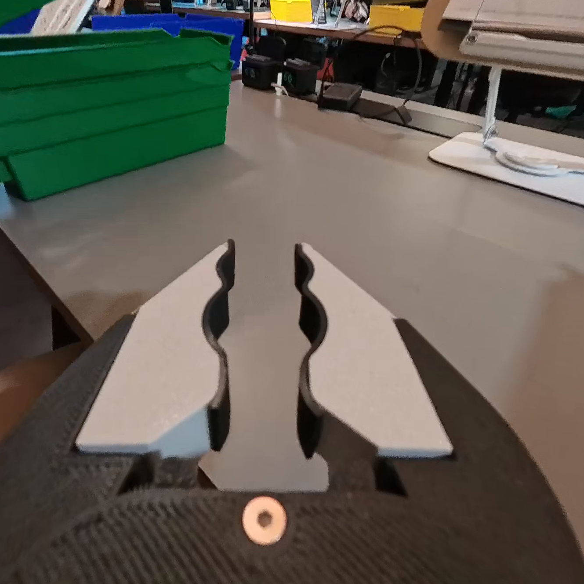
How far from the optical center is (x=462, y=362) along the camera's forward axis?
23.5cm

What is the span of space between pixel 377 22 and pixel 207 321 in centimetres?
220.0

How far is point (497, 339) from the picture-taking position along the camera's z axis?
253 millimetres

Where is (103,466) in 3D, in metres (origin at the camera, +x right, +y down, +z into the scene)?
(-0.032, 0.029, 0.059)

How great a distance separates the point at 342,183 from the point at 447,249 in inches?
5.97

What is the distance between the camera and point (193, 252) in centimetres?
29.7

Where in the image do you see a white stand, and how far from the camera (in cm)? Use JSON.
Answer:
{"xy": [539, 168], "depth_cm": 46.7}

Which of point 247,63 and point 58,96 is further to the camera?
point 247,63

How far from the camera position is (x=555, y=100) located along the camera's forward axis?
6.353 ft

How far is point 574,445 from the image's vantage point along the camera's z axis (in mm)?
200

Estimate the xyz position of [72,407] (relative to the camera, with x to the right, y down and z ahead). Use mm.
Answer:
(-43, 22, 68)

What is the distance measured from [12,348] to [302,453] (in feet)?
2.727

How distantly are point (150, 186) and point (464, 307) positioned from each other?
33.2 cm

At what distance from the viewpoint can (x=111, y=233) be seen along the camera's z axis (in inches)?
12.10

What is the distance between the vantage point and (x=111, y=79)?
1.075 feet

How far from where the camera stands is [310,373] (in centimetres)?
8.0
